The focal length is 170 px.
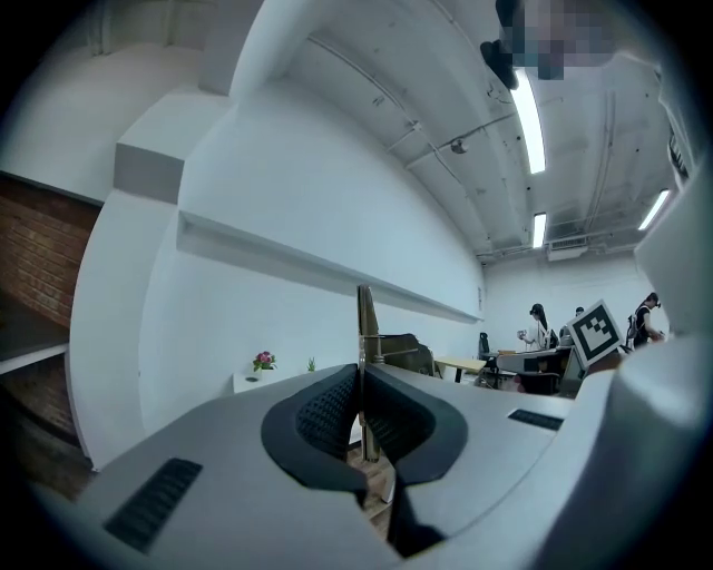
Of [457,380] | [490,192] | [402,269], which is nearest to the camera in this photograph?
[402,269]

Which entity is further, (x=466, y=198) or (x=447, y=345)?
(x=447, y=345)

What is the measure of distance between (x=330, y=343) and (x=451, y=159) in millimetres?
2744

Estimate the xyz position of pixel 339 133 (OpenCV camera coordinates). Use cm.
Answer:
(-16.1, -138.8, 123.2)

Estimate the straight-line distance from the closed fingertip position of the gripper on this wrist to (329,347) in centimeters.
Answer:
114.6

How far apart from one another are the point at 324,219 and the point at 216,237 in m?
0.665

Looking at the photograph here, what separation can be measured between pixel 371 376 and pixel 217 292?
101.2 centimetres

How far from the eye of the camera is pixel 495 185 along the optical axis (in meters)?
2.055

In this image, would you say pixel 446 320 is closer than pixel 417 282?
No

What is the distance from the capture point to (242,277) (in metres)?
0.849

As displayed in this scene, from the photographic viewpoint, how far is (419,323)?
1.942m

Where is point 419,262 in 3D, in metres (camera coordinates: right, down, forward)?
(0.688, -0.240, 1.777)

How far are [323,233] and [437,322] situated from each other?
2.032 metres

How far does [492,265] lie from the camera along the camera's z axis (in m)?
4.140

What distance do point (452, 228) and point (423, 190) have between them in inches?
41.21

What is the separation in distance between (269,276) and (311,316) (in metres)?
0.380

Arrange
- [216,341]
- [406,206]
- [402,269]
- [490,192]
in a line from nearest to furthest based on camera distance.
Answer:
[216,341], [402,269], [406,206], [490,192]

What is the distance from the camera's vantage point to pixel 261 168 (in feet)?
2.630

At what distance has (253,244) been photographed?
90.2cm

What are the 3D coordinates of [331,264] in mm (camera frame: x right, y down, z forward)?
(-172, -132, 1122)

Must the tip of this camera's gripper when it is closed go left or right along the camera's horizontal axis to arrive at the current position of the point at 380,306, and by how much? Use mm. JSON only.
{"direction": "right", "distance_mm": 212}

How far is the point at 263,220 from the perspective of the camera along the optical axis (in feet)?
2.643

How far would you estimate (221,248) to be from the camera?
0.783 m

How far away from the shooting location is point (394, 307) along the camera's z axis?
1677mm

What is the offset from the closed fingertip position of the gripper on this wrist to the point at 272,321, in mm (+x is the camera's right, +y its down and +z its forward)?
(-514, 171, 825)

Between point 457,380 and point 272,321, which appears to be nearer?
point 272,321

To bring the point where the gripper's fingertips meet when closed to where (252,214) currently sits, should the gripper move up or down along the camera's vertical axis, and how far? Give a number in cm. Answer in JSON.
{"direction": "up", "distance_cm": 42.3}
